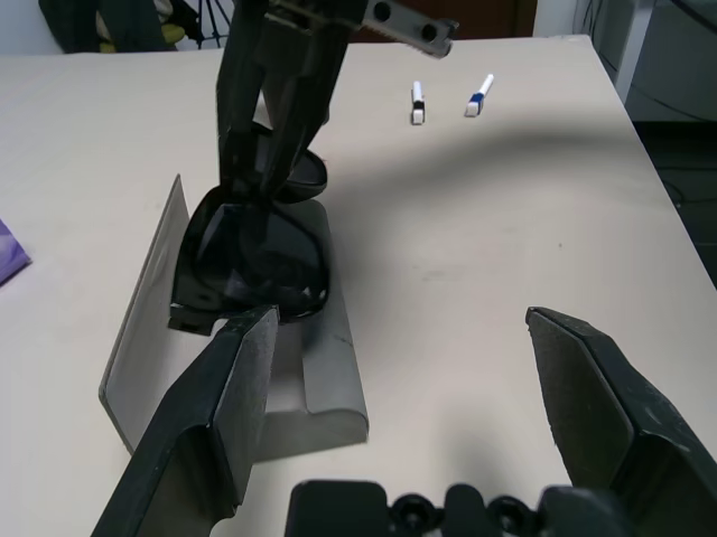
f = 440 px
Q1. i need the depth for the spot at 389,97
A1. around 18.7 inches

Q2. The spot at 461,376 — depth?
A2. around 7.4 inches

Q3. depth of the spot at 586,236
A3. around 10.0 inches

